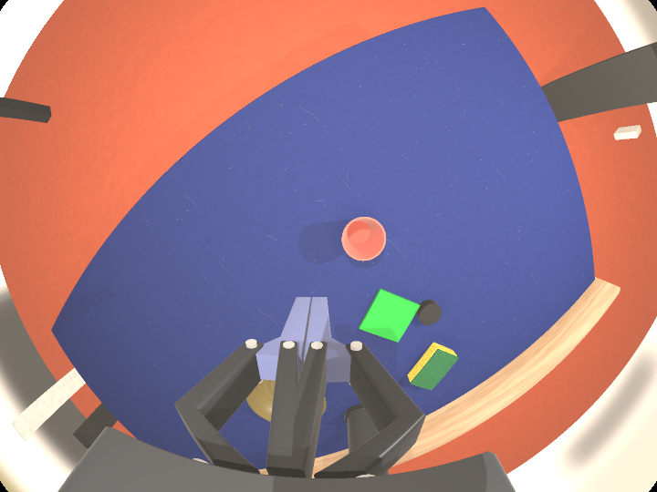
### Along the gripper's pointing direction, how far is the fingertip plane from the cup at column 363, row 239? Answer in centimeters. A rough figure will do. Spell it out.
thirty-two centimetres

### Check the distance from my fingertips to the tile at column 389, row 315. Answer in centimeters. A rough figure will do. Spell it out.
thirty-eight centimetres

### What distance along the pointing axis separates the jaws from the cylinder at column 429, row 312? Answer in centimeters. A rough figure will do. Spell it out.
thirty centimetres

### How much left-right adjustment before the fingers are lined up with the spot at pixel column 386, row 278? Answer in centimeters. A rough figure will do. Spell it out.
right twelve centimetres

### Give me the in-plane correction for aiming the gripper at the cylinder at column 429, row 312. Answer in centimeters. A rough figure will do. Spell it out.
right twenty-one centimetres and down seventeen centimetres

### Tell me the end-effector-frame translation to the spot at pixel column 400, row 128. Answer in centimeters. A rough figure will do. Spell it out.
right fourteen centimetres, up nineteen centimetres and forward thirty-three centimetres

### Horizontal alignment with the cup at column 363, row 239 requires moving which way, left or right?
right

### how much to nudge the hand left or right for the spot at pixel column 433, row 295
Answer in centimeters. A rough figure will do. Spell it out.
right twenty-three centimetres

